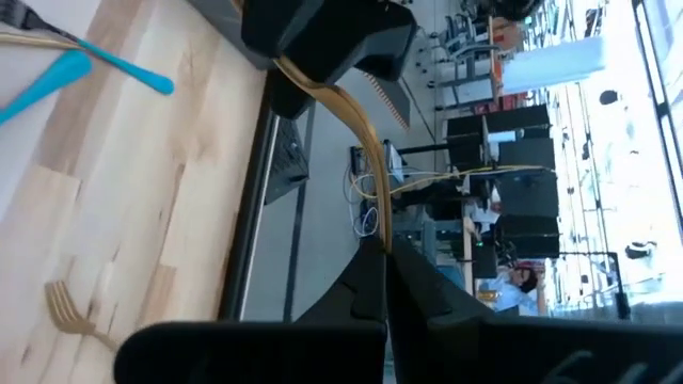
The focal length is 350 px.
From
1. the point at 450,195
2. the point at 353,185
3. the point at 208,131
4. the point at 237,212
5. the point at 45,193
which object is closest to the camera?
the point at 45,193

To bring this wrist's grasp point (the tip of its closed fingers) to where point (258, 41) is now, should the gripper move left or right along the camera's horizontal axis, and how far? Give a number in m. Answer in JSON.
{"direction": "left", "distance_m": 0.038}

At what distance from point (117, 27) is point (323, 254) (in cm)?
205.4

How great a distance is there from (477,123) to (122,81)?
3309mm

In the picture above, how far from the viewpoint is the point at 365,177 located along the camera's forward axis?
3035mm

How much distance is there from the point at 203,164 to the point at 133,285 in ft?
0.503

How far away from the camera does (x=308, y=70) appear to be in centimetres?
15.1

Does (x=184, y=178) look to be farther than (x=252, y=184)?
No

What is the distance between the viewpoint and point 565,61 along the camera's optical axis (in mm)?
3557

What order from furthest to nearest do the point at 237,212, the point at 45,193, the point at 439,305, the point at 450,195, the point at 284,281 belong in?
the point at 450,195 → the point at 284,281 → the point at 237,212 → the point at 45,193 → the point at 439,305

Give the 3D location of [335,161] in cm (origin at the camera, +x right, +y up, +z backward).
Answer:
(-9.0, 23.6, -255.7)

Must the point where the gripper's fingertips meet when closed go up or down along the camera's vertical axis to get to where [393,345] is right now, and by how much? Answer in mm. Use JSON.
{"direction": "down", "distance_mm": 18}

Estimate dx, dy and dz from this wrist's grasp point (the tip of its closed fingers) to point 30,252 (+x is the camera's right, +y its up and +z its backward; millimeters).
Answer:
(-253, -26, -154)

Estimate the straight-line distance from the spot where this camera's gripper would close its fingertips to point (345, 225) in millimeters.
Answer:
2512

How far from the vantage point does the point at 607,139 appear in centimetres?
359.1

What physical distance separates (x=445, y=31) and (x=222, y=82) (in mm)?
4477

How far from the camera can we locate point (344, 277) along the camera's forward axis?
7.7 centimetres

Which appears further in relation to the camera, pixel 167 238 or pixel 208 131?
pixel 208 131

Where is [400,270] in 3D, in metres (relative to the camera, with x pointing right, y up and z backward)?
(0.012, -0.018, -0.081)

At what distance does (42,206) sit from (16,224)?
20 mm

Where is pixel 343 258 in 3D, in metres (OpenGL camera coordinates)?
(-0.035, -0.476, -2.555)

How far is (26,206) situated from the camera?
0.262 metres

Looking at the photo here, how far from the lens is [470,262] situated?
2.961 metres

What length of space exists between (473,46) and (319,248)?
330.9 cm

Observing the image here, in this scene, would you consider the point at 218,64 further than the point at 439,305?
Yes

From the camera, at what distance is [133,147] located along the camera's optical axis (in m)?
0.342

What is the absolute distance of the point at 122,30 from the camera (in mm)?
339
